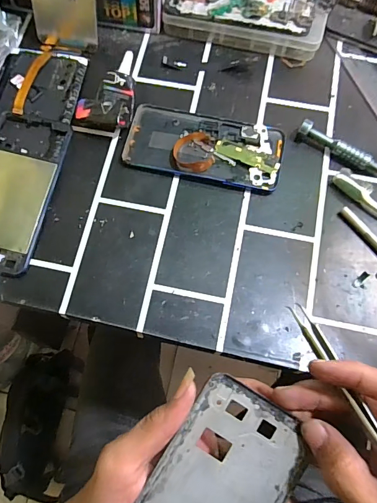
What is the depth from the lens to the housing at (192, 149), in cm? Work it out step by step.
Opposite edges: (128, 132), (281, 163)
Actual size across the view: about 15.6 cm
Apparent size = sqrt((281 - 128)^2 + (163 - 132)^2) = 156 px
Focal length: about 380 px
Distance from the camera = focal length * actual size / apparent size = 380 * 15.6 / 156 = 38.0 cm
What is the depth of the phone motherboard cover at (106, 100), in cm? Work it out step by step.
Opposite edges: (76, 105), (135, 104)
Actual size across the view: about 6.0 cm
Apparent size = sqrt((135 - 76)^2 + (105 - 104)^2) = 59 px
Distance from the camera = focal length * actual size / apparent size = 380 * 6.0 / 59 = 38.6 cm
